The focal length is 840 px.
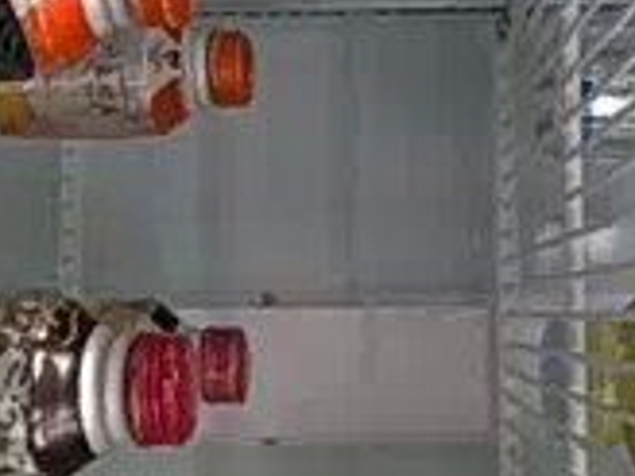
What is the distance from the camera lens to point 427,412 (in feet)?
1.767

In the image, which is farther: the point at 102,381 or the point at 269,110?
the point at 269,110

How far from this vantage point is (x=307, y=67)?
565mm

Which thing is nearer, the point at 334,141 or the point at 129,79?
the point at 129,79

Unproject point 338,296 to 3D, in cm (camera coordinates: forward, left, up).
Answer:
(55.9, -1.4, -3.9)

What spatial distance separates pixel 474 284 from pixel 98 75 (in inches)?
10.94

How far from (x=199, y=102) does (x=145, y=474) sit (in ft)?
0.886

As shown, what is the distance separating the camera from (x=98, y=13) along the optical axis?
0.281m

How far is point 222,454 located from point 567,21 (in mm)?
349

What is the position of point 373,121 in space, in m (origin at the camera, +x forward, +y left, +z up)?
(0.561, -0.037, 0.076)

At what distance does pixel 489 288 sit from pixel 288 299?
133mm

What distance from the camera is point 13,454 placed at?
0.845 ft

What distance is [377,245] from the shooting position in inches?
21.95

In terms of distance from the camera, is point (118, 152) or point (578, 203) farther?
point (118, 152)

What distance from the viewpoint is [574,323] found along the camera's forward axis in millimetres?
364

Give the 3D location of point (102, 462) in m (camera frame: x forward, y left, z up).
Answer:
(0.561, 0.145, -0.152)

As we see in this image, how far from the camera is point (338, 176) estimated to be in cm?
56.2

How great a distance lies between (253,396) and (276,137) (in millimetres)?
172

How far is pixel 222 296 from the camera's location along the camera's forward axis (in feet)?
1.850

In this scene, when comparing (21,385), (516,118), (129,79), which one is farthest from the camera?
(516,118)

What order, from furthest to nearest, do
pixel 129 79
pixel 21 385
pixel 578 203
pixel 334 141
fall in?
pixel 334 141 > pixel 129 79 > pixel 578 203 > pixel 21 385

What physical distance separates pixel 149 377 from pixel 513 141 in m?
0.330

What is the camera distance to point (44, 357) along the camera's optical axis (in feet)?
0.851
